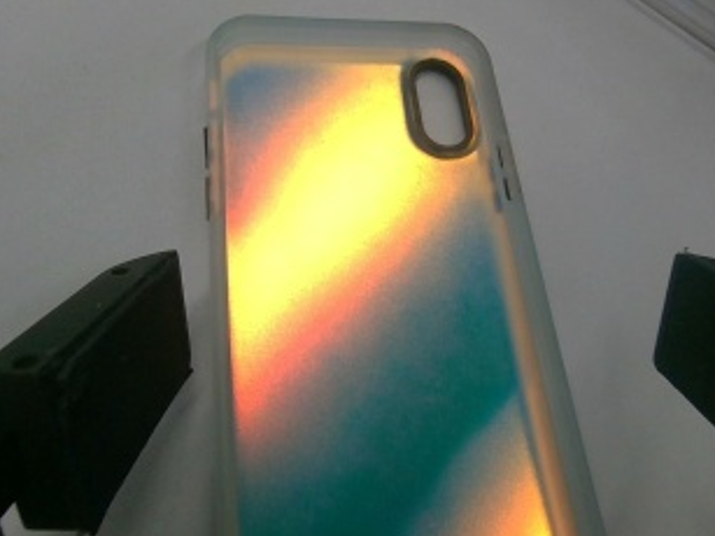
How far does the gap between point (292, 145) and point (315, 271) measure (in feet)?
0.112

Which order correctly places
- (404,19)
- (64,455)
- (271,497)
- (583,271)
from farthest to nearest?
1. (404,19)
2. (583,271)
3. (271,497)
4. (64,455)

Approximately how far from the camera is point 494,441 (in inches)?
4.36

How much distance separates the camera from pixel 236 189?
122mm

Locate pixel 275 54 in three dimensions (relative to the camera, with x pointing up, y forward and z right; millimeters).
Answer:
(58, 138, -22)

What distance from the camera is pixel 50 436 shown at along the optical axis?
0.198ft

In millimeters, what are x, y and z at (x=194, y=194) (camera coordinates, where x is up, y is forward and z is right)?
(17, 120, -38)

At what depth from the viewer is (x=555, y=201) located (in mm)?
136

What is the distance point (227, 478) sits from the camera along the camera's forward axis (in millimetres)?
100

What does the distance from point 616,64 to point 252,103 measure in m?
0.116

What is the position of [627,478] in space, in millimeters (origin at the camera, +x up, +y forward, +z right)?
(-48, 113, 61)

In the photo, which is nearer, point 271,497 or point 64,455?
point 64,455

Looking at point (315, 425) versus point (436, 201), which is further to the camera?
point (436, 201)

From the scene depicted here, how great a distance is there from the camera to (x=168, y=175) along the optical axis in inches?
4.73

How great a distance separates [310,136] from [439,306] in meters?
0.054

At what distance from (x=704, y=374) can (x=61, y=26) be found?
16.3 centimetres

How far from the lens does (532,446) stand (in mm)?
112

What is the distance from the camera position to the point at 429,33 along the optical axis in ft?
0.491

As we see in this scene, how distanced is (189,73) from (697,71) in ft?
0.529

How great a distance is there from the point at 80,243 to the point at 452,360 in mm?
87

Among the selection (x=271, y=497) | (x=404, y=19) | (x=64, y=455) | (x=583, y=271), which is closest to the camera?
(x=64, y=455)

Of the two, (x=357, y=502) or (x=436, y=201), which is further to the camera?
(x=436, y=201)

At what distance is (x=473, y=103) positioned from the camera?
0.469ft
